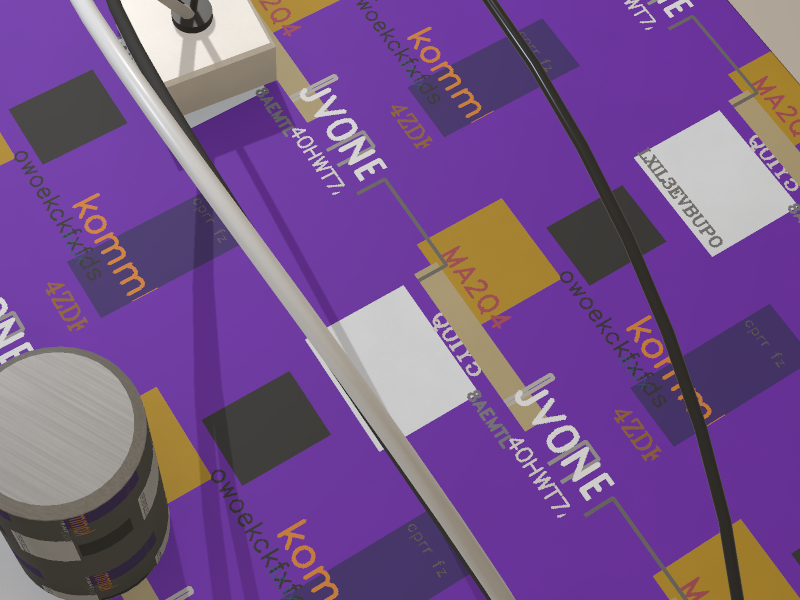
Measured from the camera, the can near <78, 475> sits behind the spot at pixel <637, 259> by 0.121 m.
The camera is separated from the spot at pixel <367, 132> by 0.755 m.
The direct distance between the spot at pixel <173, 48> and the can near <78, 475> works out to 0.257 m.
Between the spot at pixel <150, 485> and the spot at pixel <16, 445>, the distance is 0.058 m.
